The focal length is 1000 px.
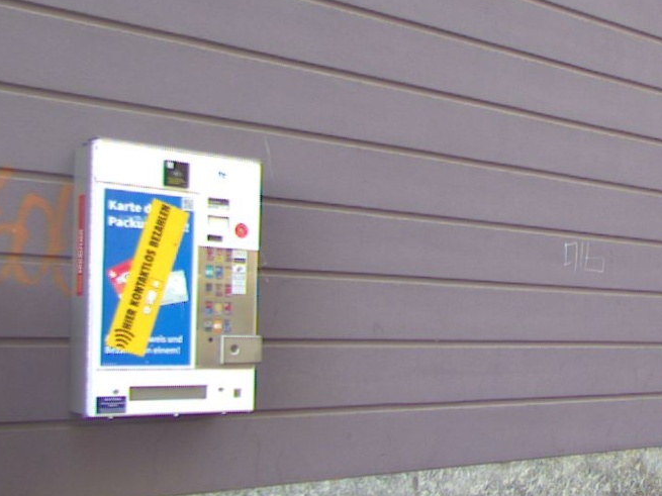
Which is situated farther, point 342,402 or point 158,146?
point 342,402

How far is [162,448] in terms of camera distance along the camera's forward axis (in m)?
4.46

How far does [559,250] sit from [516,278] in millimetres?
347

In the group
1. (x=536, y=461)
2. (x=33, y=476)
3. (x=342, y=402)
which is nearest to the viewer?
(x=33, y=476)

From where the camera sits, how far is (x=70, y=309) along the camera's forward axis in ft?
14.2

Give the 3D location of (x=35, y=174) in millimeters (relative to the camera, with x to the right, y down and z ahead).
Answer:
(-1097, -264, 4276)

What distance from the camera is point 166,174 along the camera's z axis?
13.9 feet

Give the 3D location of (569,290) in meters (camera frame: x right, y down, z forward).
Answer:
(1.37, 0.22, 5.68)

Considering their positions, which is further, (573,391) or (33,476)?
(573,391)

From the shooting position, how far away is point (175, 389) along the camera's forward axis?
4232mm

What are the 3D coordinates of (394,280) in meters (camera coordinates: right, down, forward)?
(0.33, 0.15, 5.07)

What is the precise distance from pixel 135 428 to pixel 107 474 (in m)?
0.20

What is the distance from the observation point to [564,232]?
18.7 feet

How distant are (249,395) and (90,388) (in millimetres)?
745

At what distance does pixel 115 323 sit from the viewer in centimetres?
412

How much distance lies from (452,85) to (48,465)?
259cm

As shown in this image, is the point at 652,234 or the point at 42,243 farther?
the point at 652,234

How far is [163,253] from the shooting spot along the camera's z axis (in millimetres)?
4237

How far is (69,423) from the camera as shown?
4294 mm

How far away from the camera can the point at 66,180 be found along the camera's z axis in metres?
4.32

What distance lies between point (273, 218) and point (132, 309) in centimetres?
90

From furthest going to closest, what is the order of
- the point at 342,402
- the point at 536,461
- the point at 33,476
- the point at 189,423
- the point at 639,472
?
the point at 639,472 > the point at 536,461 > the point at 342,402 > the point at 189,423 > the point at 33,476

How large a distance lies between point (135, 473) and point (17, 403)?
533mm
